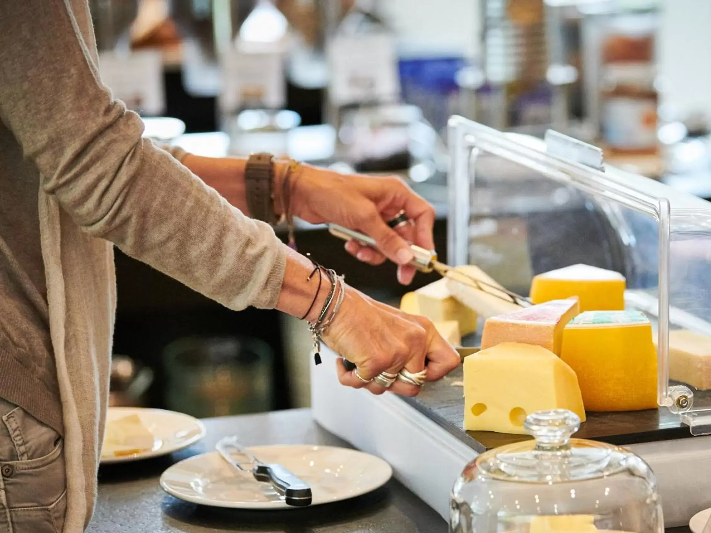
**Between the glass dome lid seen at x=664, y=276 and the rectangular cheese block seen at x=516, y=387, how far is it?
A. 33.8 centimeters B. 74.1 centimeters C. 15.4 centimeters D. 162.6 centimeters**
C

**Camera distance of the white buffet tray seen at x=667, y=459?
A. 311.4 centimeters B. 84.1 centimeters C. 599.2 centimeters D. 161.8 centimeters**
D

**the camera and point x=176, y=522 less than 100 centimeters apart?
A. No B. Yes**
A

